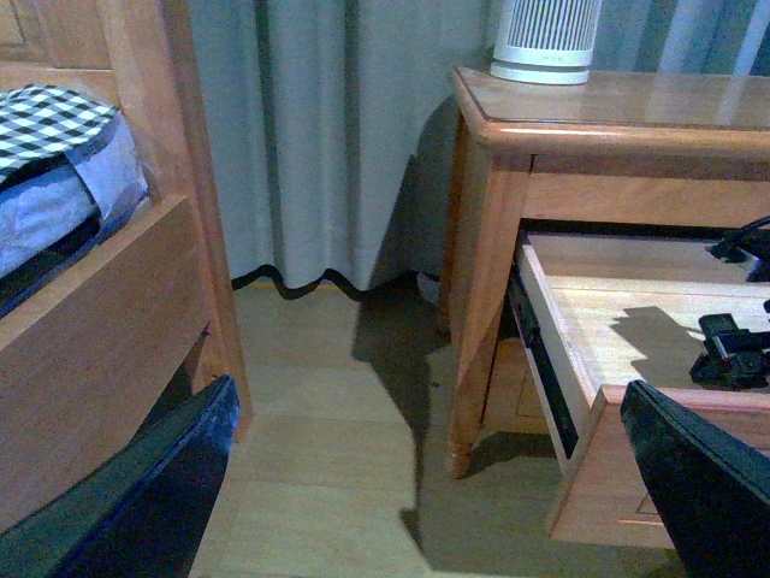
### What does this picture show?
A wooden desk with an open drawer holding dark items stands near a curtain, with wooden furniture holding bedding-like fabric on the left and dark gripper fingers at the bottom edges.

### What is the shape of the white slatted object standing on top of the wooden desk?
Round, like a cylinder

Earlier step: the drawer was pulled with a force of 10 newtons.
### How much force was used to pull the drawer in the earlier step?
The drawer was pulled with a force of 10 newtons.

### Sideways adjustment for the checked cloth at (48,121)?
It comes to 260mm to the left.

